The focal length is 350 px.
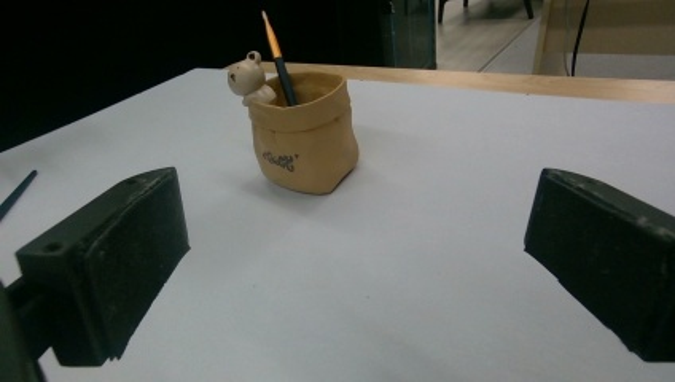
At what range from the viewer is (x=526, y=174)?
9.71 inches

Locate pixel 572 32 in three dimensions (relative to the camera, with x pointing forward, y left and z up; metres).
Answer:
(1.236, -0.849, 0.569)

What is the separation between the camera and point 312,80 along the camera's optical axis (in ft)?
0.928

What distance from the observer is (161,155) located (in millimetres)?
392

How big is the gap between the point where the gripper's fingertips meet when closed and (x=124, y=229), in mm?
68

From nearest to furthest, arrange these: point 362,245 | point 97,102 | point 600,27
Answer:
point 362,245 → point 97,102 → point 600,27

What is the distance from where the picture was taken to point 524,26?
8.794ft

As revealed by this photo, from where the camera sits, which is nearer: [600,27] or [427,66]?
[600,27]

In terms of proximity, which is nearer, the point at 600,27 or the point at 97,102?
the point at 97,102

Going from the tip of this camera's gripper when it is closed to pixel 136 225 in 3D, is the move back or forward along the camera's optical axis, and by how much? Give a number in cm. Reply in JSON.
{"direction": "back", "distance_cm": 4.2}

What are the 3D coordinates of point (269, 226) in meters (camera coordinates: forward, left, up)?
(0.256, 0.049, -0.027)

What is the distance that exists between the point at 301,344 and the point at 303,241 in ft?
0.247

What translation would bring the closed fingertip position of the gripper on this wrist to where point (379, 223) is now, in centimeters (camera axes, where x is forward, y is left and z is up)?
(12.3, -2.0, -1.6)

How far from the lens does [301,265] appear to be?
0.219 metres

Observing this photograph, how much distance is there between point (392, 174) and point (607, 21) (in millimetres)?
1354

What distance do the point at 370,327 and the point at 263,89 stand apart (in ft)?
0.574

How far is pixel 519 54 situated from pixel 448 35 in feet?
2.656

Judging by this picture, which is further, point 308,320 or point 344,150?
point 344,150

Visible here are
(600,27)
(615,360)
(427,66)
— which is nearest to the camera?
(615,360)

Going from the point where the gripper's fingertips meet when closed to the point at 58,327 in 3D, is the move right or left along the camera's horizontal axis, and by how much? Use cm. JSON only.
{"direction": "left", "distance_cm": 5.6}

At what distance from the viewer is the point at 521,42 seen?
7.925ft

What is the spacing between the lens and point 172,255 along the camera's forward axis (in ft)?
0.275

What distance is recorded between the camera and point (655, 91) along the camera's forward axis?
1.080 ft

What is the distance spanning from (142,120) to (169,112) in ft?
0.131

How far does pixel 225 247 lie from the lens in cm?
24.6

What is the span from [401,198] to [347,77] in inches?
13.31

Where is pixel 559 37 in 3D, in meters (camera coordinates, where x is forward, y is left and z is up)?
(1.272, -0.826, 0.568)
